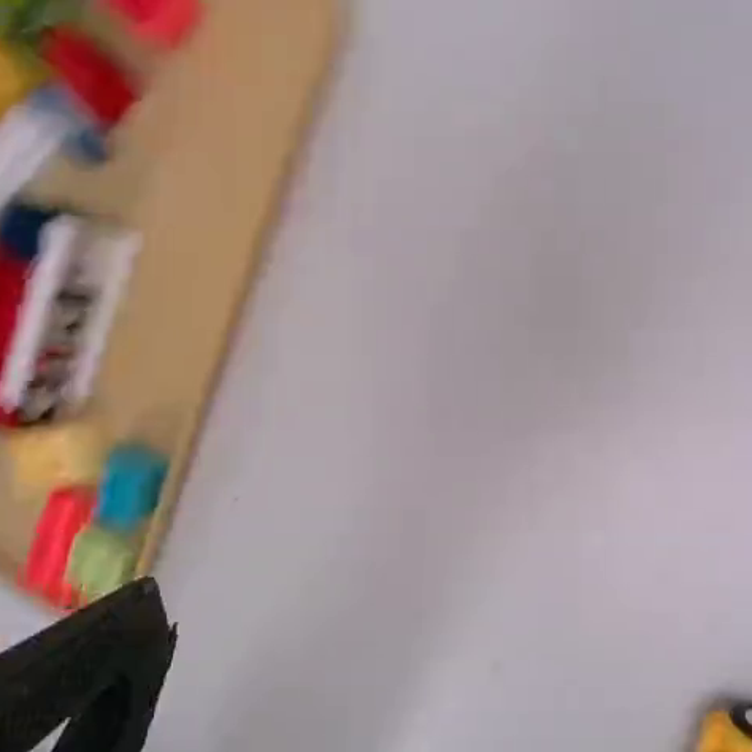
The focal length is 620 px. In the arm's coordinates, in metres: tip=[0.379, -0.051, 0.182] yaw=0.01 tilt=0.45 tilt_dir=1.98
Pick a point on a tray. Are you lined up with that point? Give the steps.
Tray: pixel (238, 167)
Spot straight below the gripper: (548, 438)
Error right in the image: about -0.158 m
Error up in the image: about 0.140 m
Image right, in the arm's axes = (cos(yaw), sin(yaw)) = (cos(0.01), sin(0.01)) = (1.000, 0.010)
Image up, in the arm's axes = (-sin(yaw), cos(yaw)) = (-0.010, 1.000)
Move = error right * image right + error up * image up = -0.158 * (1.000, 0.010) + 0.140 * (-0.010, 1.000) = (-0.159, 0.138) m
Target = tip + move = (0.379, -0.051) + (-0.159, 0.138) = (0.220, 0.087) m
Distance to move = sqrt((-0.159)^2 + 0.138^2) = 0.211 m
Lined up (within 0.02 m)? 0.211 >= 0.02, so no
